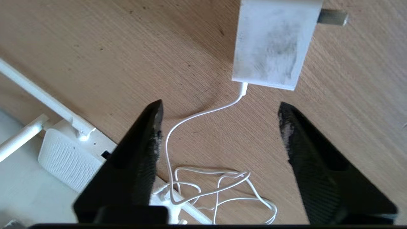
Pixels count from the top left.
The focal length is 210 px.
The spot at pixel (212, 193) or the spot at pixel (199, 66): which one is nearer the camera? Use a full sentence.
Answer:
Comparing how far the spot at pixel (212, 193) and the spot at pixel (199, 66) are from the camera, the nearer is the spot at pixel (199, 66).
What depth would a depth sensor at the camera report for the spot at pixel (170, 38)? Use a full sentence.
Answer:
The camera is separated from the spot at pixel (170, 38) by 17.8 cm.
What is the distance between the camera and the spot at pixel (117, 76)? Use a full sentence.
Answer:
Along the camera's viewing axis, the spot at pixel (117, 76) is 22.0 cm out.
